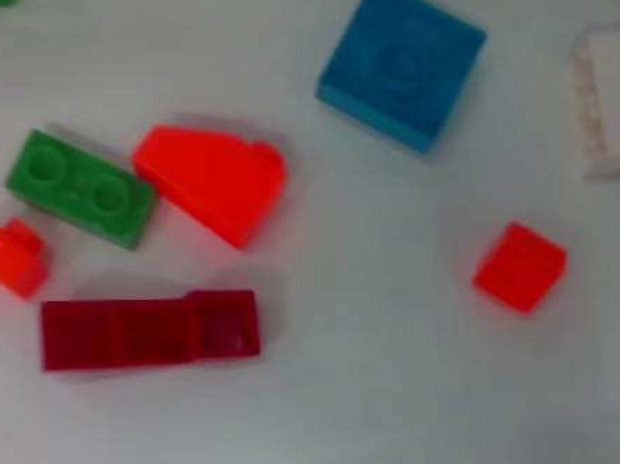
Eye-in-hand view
Is the red cube at (524, 264) or the blue block at (398, 70) longer in real life?
A) the blue block B) the red cube
Answer:
A
Which way across the photo must the blue block at (398, 70) be dragged so that it reaches the small green block at (59, 178)? Choose right or left.
A) right B) left
Answer:
B
Compared to the red cube at (524, 264), is the small green block at (59, 178) more to the left or to the right in this photo?
A) right B) left
Answer:
B
If you start at the small green block at (59, 178) and move toward the blue block at (398, 70) in the picture, do you go down or up?
A) up B) down
Answer:
A
Quick one: in the image, is the red cube at (524, 264) down or up from the small green block at (59, 178)?
A) down B) up
Answer:
A
